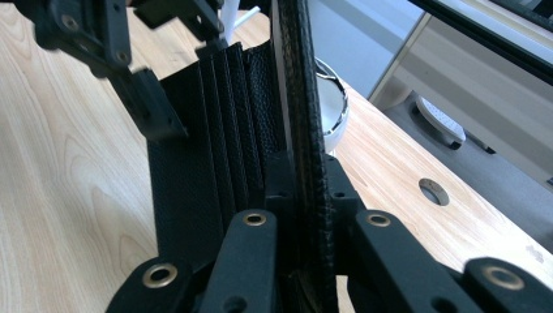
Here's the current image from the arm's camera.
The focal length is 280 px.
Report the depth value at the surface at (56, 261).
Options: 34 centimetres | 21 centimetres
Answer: 21 centimetres
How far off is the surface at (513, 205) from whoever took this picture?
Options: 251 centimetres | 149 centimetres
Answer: 149 centimetres
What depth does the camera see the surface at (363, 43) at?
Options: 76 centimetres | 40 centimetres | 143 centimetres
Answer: 143 centimetres
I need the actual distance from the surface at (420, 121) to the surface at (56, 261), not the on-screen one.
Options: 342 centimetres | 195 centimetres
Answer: 195 centimetres
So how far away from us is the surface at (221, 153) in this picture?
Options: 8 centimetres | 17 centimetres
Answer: 17 centimetres
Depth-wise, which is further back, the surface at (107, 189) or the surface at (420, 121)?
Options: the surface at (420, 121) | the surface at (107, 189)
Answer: the surface at (420, 121)
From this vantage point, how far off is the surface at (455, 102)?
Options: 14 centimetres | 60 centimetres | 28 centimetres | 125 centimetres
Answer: 125 centimetres
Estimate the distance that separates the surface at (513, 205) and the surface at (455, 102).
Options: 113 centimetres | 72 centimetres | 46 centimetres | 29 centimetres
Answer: 72 centimetres
